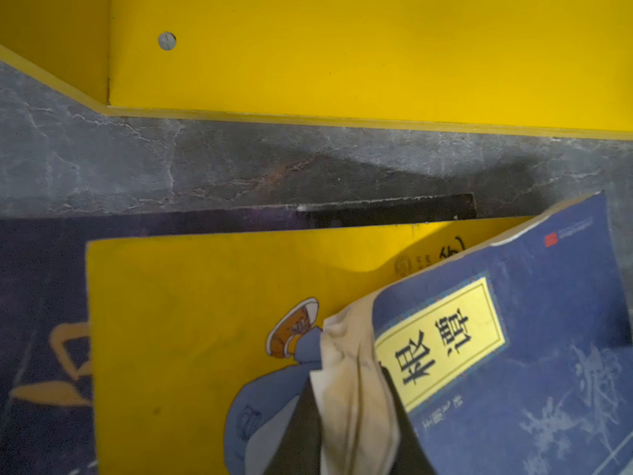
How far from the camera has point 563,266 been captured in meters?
0.129

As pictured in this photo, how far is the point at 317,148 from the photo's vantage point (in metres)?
0.165

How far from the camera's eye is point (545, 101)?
149mm

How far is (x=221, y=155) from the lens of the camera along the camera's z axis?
168 mm

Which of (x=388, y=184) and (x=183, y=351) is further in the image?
(x=388, y=184)

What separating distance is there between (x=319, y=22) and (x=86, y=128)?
15.0 cm

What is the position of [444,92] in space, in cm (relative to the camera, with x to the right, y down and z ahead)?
(7.7, -8.1, 15.1)

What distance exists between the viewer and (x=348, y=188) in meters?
0.164

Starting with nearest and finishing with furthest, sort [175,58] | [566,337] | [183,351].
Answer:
[183,351] < [566,337] < [175,58]

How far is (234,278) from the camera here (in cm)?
10.6

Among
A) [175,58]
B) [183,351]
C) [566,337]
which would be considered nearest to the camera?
[183,351]

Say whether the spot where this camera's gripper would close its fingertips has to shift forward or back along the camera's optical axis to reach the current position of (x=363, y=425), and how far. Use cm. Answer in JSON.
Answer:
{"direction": "back", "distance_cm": 2.7}

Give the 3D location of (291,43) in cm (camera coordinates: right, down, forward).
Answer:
(-1.4, -10.4, 15.4)

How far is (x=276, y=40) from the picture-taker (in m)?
0.154

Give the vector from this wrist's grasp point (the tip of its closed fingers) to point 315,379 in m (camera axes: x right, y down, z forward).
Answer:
(-0.008, -0.010, -0.013)

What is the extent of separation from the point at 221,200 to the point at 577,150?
0.229 meters

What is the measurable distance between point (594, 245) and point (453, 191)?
0.257 ft

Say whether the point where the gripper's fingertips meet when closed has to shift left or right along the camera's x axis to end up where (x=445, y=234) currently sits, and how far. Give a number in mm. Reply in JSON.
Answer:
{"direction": "right", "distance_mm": 59}

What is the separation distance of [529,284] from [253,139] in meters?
0.170

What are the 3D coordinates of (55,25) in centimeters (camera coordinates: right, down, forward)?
(-11.5, -8.8, 12.9)

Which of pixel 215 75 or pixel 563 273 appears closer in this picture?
pixel 563 273

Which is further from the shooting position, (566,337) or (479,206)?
(479,206)

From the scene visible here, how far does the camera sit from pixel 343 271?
0.117 metres

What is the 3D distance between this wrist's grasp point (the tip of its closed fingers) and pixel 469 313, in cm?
6.4

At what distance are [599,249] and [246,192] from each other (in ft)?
0.672

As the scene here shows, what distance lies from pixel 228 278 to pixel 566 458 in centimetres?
18.4

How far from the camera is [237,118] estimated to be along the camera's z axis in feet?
0.539
